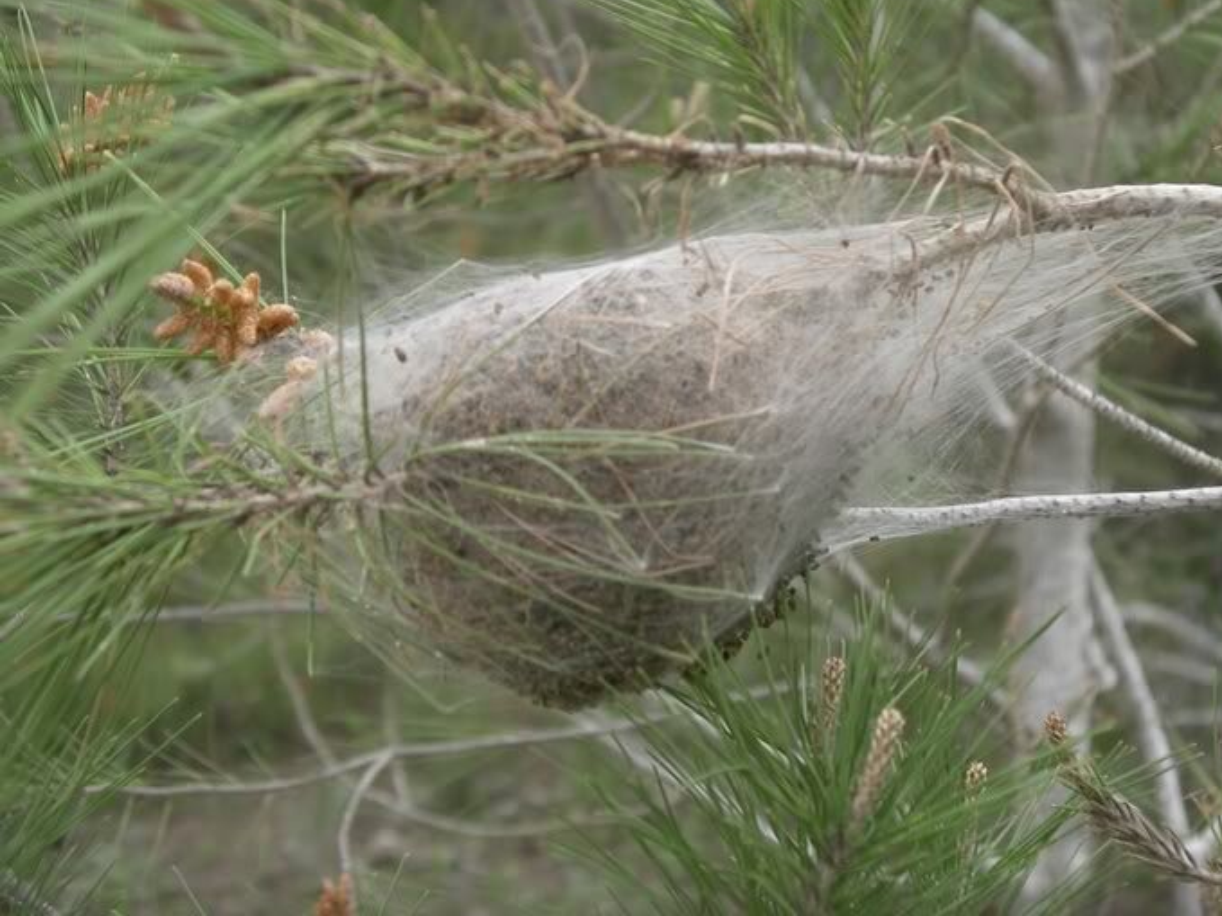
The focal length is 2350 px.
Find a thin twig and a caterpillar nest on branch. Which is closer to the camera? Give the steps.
Thin twig: at (387, 754), depth ≈ 87.1 cm
Caterpillar nest on branch: at (695, 420), depth ≈ 50.6 cm
Comparison: 50.6 < 87.1
Answer: caterpillar nest on branch
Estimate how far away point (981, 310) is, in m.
0.542
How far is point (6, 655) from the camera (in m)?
0.444
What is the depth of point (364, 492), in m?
0.473
